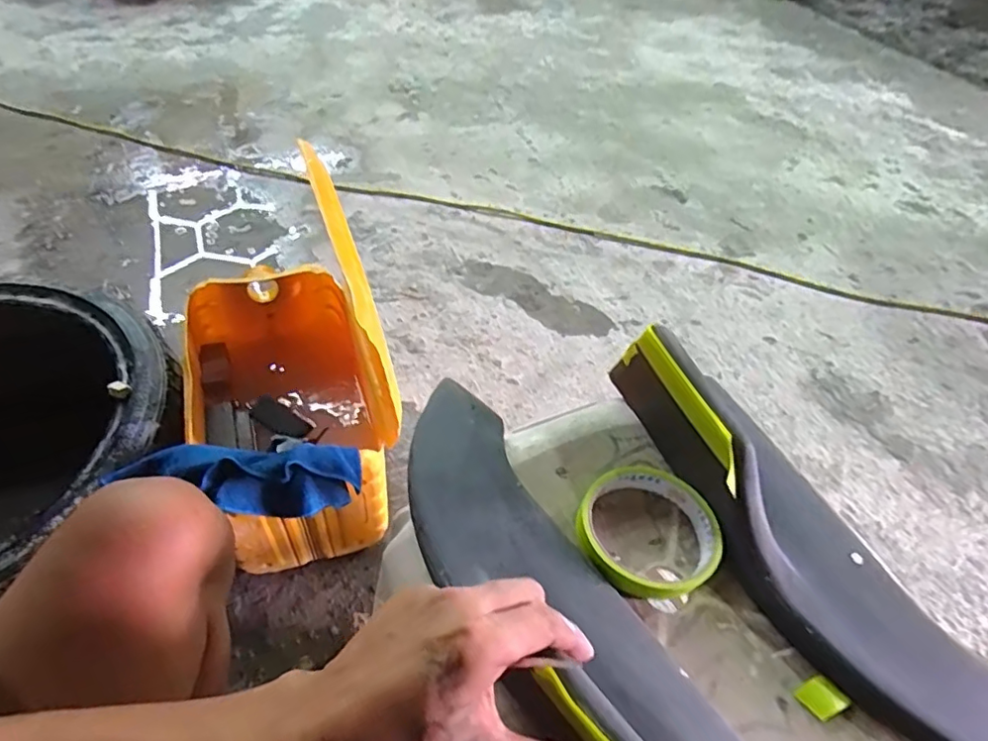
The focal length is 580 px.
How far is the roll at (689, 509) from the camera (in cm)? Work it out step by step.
Edges: (576, 532), (721, 532)
True span ≈ 9.4 cm
Span in pixels = 721 − 576 = 145 px
Depth = focal length × true span ÷ span in pixels = 580 × 9.4 ÷ 145 = 37.6 cm
